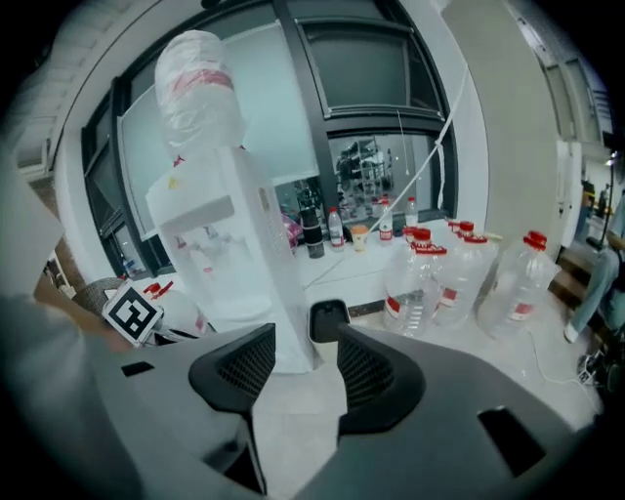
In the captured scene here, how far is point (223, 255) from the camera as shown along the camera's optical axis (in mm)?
350

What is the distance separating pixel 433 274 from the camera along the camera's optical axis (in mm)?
451

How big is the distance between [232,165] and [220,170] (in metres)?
0.029

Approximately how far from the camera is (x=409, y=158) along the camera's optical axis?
2.871 feet

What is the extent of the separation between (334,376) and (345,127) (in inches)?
47.72

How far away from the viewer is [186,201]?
0.260 meters

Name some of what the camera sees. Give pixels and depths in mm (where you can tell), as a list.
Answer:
- bottle (195, 79)
- black bin (328, 320): 676 mm

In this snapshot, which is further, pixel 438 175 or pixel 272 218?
pixel 438 175

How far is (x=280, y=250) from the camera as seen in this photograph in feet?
1.511

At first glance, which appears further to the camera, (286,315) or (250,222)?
(286,315)

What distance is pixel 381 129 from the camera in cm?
67.7

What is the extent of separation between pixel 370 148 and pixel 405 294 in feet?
2.963

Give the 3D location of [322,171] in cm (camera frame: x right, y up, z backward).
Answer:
(5.1, 42.2, -73.4)

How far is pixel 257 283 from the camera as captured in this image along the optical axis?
38.0 cm

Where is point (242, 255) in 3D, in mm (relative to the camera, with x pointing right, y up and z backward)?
(-176, -13, -348)

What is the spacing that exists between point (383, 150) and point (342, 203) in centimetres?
48.9

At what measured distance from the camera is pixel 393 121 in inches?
24.63

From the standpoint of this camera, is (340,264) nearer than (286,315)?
No
